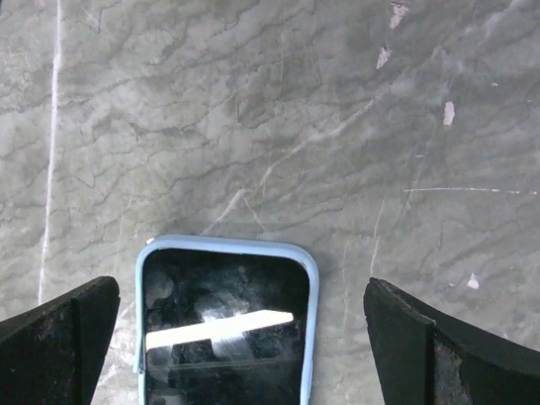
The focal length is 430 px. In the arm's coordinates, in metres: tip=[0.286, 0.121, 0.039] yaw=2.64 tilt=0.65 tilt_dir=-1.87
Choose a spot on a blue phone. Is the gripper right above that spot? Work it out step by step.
Blue phone: at (225, 396)
Spot straight below the gripper: (253, 266)
Offset right in the image ≈ -0.012 m
Offset up in the image ≈ -0.063 m
Image right, in the arm's axes = (cos(yaw), sin(yaw)) = (cos(2.64), sin(2.64)) = (-0.877, 0.481)
Image up, in the arm's axes = (-sin(yaw), cos(yaw)) = (-0.481, -0.877)
Move = offset right · image right + offset up · image up = -0.012 · (-0.877, 0.481) + (-0.063) · (-0.481, -0.877) = (0.041, 0.049) m
Target = tip + move = (0.286, 0.121) + (0.041, 0.049) = (0.327, 0.170) m
Length of the move = √(0.041² + 0.049²) = 0.064 m
Lined up (within 0.02 m)? 0.064 ≥ 0.02, so no
